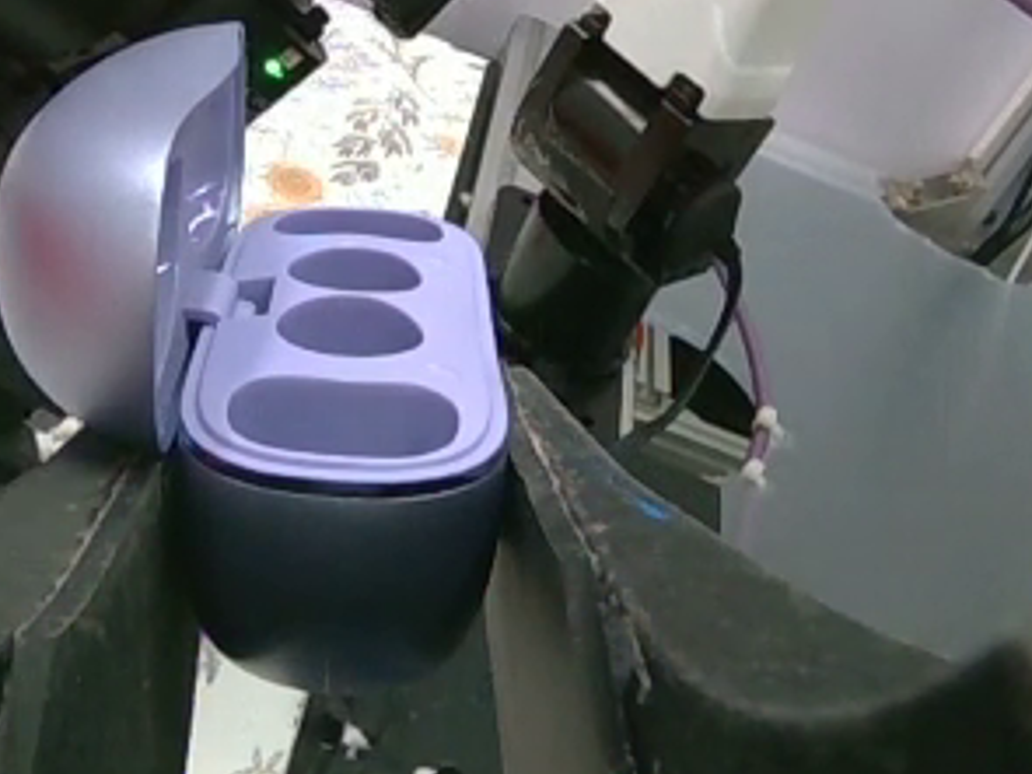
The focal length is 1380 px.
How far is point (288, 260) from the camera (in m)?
0.14
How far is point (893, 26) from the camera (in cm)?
78.8
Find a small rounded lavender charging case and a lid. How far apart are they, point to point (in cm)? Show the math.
Small rounded lavender charging case: pixel (302, 358), depth ≈ 11.7 cm
Lid: pixel (117, 190), depth ≈ 10.5 cm
Offset across the image ≈ 2.0 cm
Depth offset = 11.7 − 10.5 = 1.2 cm
Total distance = √(offset across the image² + depth offset²) = √(2.0² + 1.2²) = 2.3 cm
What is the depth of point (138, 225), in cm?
10.4
